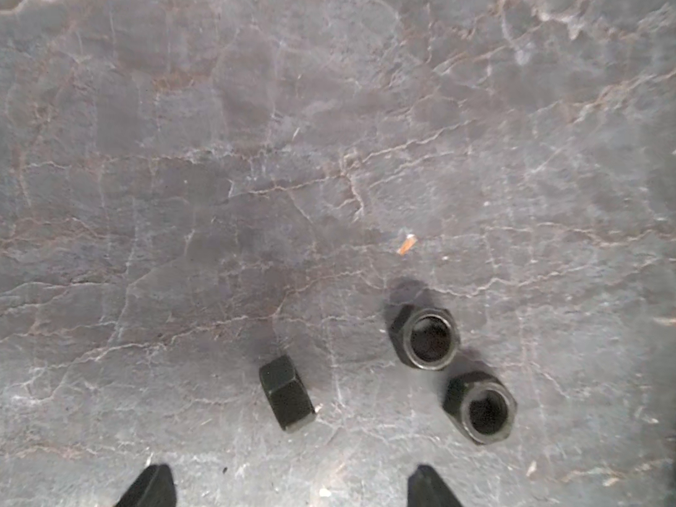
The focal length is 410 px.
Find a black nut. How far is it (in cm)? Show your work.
Location: (478, 402)
Opposite edges: (457, 427), (503, 386)
Size in the image = √((503 - 457)² + (427 - 386)²) = 62 px
Actual size ≈ 2.1 cm
Depth = focal length · actual size / size in the image = 410 · 2.1 / 62 = 13.9 cm
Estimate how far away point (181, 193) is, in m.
0.150
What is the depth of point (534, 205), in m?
0.163
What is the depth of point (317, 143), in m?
0.155
